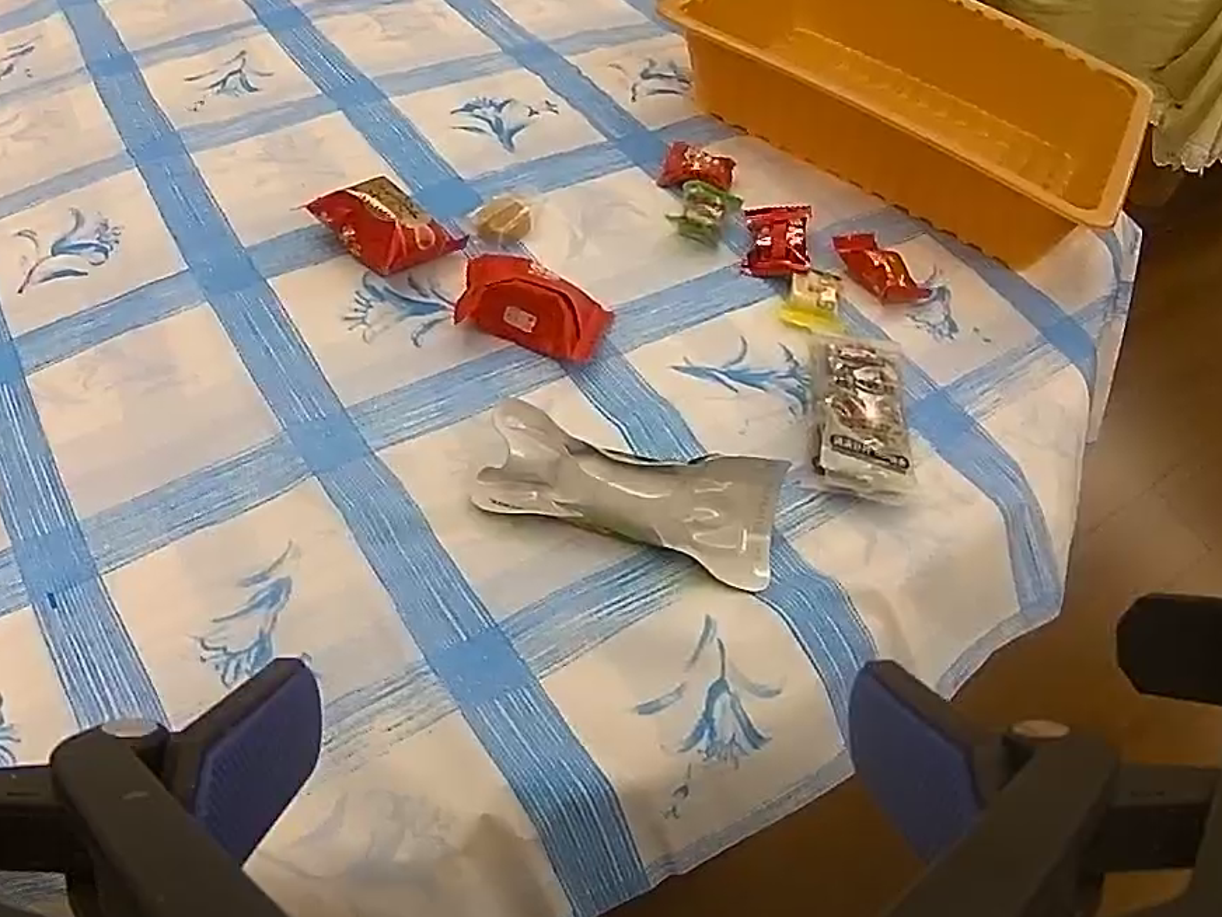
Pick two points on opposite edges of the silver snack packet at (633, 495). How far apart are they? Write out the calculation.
True span ≈ 10.6 cm
Opposite edges: (494, 462), (772, 528)
Apparent span = √((772 − 494)² + (528 − 462)²) = 286 px
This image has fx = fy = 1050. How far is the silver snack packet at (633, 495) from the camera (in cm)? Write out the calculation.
Distance = focal length × true span / apparent span = 1050 × 10.6 / 286 = 38.9 cm
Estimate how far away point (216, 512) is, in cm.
36.7
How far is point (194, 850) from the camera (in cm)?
7.4
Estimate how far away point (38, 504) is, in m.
0.358
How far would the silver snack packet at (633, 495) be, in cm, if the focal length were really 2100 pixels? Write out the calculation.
Distance = focal length × true span / apparent span = 2100 × 10.6 / 286 = 77.8 cm
